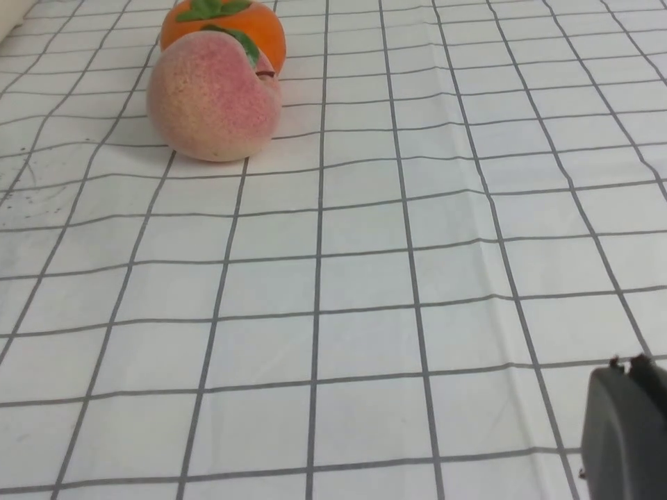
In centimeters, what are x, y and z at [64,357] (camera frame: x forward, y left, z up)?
(29.7, 12.1, -4.9)

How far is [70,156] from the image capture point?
422 mm

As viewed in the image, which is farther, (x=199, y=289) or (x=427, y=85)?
(x=427, y=85)

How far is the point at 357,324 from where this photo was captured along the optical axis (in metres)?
0.289

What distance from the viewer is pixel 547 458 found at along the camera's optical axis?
0.229 meters

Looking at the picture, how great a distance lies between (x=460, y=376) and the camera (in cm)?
26.1

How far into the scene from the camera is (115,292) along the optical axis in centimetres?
32.5

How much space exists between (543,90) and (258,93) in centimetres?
19.6

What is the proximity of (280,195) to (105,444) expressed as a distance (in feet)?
0.546

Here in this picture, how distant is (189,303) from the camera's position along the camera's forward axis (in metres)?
0.312

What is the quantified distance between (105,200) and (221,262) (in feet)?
0.319

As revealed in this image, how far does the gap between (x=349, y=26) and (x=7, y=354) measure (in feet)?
1.203

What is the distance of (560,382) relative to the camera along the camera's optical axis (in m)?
0.253

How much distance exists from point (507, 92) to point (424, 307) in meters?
0.206

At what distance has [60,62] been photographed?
0.539 meters

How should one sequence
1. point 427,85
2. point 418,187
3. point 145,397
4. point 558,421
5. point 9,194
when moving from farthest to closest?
1. point 427,85
2. point 9,194
3. point 418,187
4. point 145,397
5. point 558,421

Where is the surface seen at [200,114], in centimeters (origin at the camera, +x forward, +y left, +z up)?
(35.8, 7.3, 7.5)

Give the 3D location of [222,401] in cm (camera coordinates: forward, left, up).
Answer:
(26.7, 4.6, -6.3)

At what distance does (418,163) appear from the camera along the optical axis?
37.6 centimetres

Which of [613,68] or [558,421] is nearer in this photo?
[558,421]

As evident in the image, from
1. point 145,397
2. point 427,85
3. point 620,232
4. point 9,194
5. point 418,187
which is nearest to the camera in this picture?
point 145,397

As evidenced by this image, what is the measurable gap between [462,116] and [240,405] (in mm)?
245

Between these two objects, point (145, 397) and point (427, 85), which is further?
point (427, 85)
